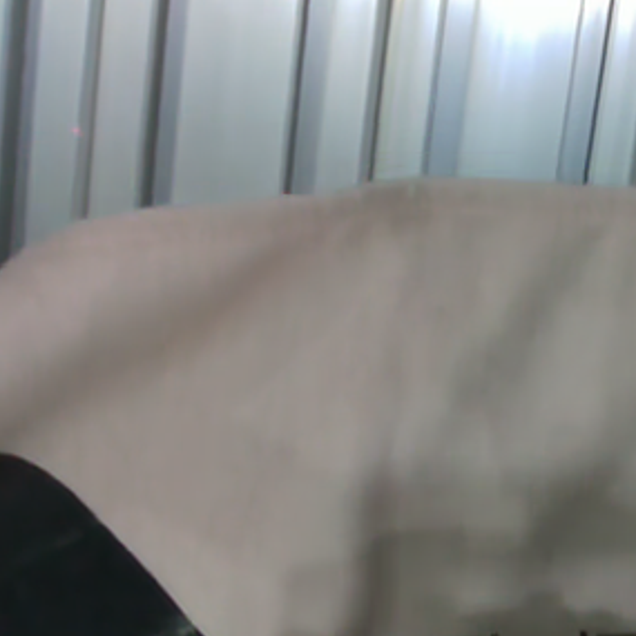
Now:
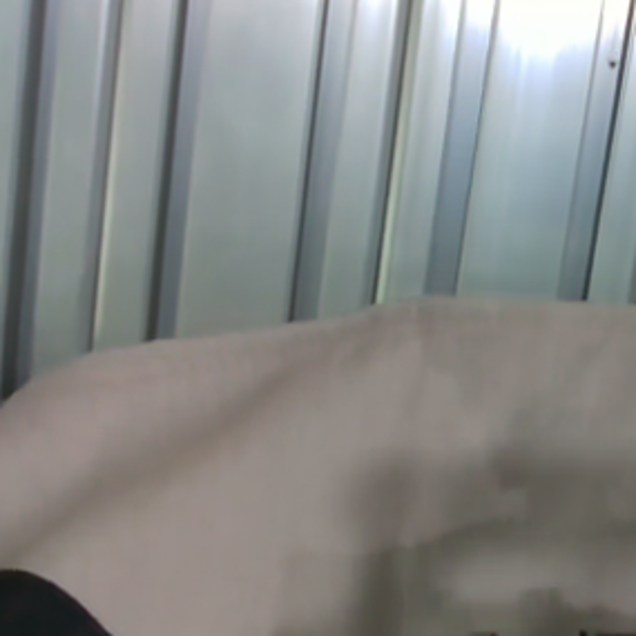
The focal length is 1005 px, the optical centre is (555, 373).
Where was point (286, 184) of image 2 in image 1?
[281, 63]
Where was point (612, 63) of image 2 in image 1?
out of view
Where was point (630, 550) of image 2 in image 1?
[632, 441]
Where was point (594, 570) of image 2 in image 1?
[596, 462]
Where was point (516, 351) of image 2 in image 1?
[515, 235]
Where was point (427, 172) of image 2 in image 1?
[424, 51]
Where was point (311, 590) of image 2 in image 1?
[308, 481]
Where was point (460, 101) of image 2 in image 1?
out of view
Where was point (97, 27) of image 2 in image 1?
out of view
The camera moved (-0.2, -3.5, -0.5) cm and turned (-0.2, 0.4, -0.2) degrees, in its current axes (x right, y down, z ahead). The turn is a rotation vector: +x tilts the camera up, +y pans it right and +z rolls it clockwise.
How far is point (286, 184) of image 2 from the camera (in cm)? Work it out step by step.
In image 1: (281, 63)
Lens distortion: small
With the camera's turn undone = (281, 63) rotated by (0.2, -0.4, 0.2) degrees = (274, 58)
Parallax in y = 58 - 184 = -126 px
Pixels from centre = 58 - 373 = -315 px
Depth = (focal length * move down - pixels from centre * move ahead) / parallax = (1005 * (-3.5) - (-315) * (-0.5)) / (-126) = (-3517.5 - 157.5) / (-126) = -3675 / (-126) = 29.2 cm
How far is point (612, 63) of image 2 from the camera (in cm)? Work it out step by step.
In image 1: out of view, so can't triangulate
Depth by eye: about 29.4 cm
